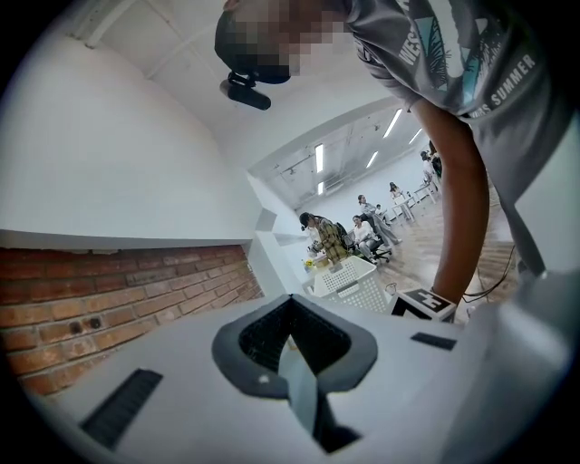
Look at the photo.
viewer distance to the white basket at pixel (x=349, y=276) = 2.5ft
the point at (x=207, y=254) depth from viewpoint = 2.6ft
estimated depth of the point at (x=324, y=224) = 6.5ft
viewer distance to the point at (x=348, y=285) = 1.4ft
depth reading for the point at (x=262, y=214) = 4.0ft
